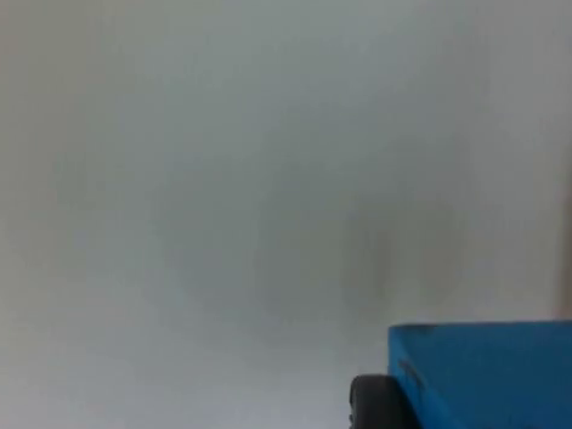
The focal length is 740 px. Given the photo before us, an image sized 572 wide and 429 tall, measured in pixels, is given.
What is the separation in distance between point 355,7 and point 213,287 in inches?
3.06

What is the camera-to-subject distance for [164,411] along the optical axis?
18.4cm

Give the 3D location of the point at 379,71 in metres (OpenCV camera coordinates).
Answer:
(0.023, -0.036, 0.189)

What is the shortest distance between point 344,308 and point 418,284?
2.1cm

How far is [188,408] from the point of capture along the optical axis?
185 mm

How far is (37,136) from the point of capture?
173mm

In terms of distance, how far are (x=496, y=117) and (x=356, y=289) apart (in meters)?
0.058

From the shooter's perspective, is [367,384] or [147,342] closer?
[367,384]

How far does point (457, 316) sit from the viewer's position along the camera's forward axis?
0.198 metres

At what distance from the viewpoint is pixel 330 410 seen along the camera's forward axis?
0.192m

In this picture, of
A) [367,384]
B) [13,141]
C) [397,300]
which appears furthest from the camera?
[397,300]

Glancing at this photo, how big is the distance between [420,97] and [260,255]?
5.7 cm

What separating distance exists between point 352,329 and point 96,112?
84 mm

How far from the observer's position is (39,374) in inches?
6.97

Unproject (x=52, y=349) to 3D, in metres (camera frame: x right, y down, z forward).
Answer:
(-0.056, 0.032, 0.177)

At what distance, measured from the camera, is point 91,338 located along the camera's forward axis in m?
0.179

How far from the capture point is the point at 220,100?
0.595 feet

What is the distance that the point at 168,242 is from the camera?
181 millimetres

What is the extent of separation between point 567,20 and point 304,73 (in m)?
0.071

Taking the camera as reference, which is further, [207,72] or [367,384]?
[207,72]

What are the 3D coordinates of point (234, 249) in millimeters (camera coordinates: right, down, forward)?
(-13, 9, 185)

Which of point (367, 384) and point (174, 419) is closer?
point (367, 384)

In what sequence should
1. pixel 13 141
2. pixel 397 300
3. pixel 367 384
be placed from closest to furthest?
pixel 367 384, pixel 13 141, pixel 397 300
